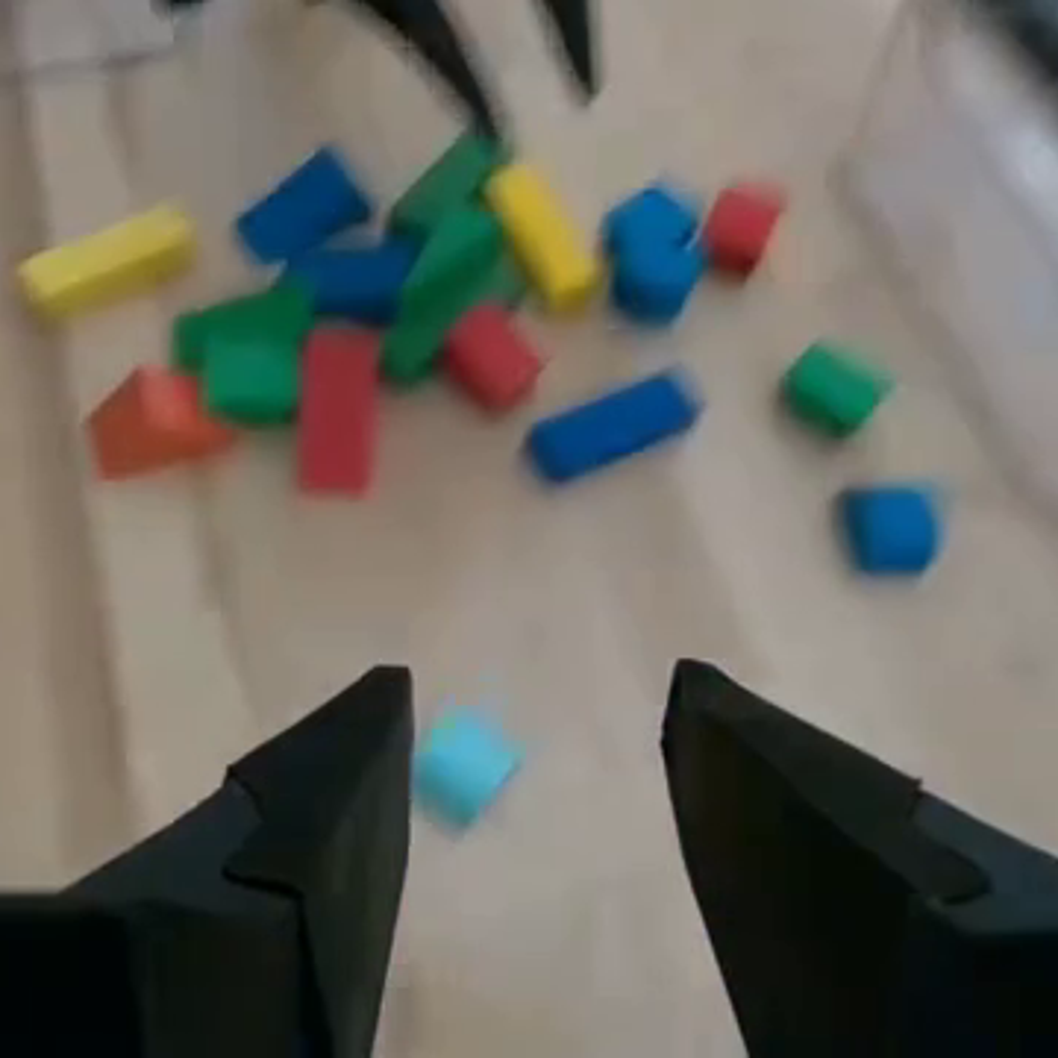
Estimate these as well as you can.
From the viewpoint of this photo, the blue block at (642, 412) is 398 mm away.
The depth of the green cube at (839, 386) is 402 mm.
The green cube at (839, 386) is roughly 38 mm across.
